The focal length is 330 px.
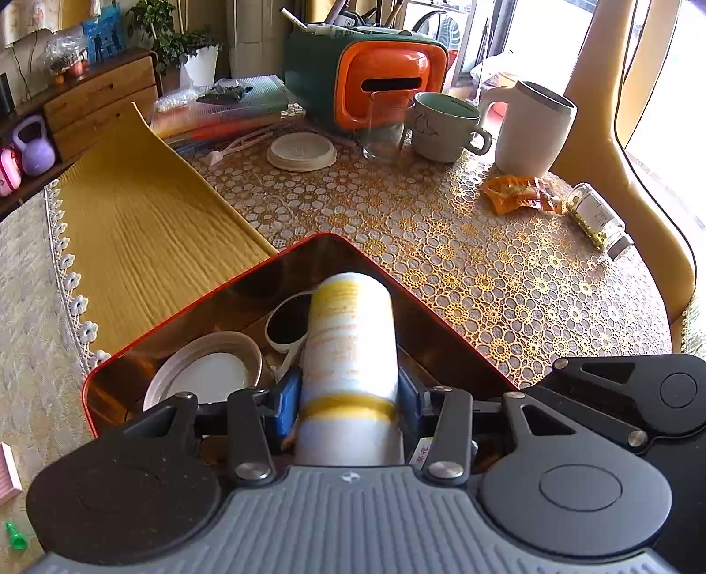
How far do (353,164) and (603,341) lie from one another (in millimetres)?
337

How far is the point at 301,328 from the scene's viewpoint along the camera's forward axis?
0.659 feet

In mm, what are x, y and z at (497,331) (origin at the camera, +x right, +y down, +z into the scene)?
(122, 30, 250)

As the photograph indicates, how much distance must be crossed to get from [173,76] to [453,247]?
143.1 centimetres

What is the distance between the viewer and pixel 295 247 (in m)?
0.194

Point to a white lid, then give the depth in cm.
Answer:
(208, 375), 16.3 cm

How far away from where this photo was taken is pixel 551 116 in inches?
11.88

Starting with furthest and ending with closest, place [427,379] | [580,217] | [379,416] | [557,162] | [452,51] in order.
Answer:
[452,51] > [557,162] > [580,217] > [427,379] > [379,416]

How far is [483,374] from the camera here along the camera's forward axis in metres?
0.167

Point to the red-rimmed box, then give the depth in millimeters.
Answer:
(420,308), 181 millimeters

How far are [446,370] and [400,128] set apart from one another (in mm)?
324

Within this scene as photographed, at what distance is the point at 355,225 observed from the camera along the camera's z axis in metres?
0.307

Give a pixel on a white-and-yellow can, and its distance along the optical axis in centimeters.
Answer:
[349,353], 12.3 centimeters

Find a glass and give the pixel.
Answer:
(386, 128)

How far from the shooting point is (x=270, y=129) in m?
0.398

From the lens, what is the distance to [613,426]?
0.086 m

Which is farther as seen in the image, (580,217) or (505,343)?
(580,217)

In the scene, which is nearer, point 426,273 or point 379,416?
point 379,416

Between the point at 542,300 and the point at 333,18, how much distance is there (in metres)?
0.419

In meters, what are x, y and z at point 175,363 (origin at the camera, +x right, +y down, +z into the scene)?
(-0.099, 0.039, 0.167)

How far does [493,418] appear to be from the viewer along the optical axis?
3.40 inches
